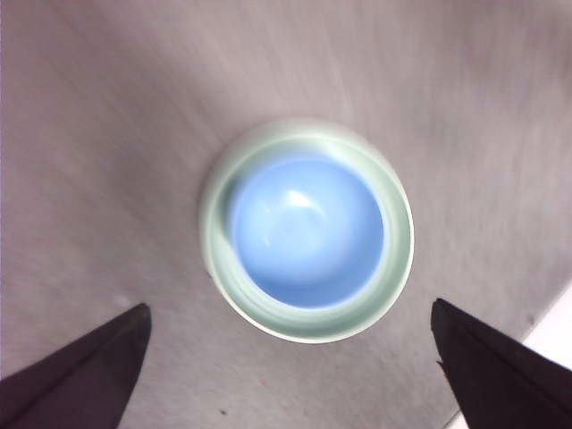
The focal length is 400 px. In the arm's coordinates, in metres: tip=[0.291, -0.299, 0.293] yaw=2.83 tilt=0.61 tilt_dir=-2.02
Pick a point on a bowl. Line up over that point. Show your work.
Bowl: at (304, 230)
Going straight down, the gripper lands at: (267, 313)
Offset right in the picture: about 0.034 m
Offset up in the picture: about 0.079 m
Picture right, in the arm's axes = (cos(yaw), sin(yaw)) = (cos(2.83), sin(2.83)) = (-0.952, 0.307)
Picture up, in the arm's axes = (-sin(yaw), cos(yaw)) = (-0.307, -0.952)
Move = offset right * picture right + offset up * picture up = 0.034 * (-0.952, 0.307) + 0.079 * (-0.307, -0.952) = (-0.057, -0.065) m
Goal = tip + move = (0.291, -0.299) + (-0.057, -0.065) = (0.234, -0.364) m
Distance to move = sqrt((-0.057)^2 + (-0.065)^2) = 0.086 m
Lined up before moving (within 0.02 m)? 0.086 >= 0.02, so no
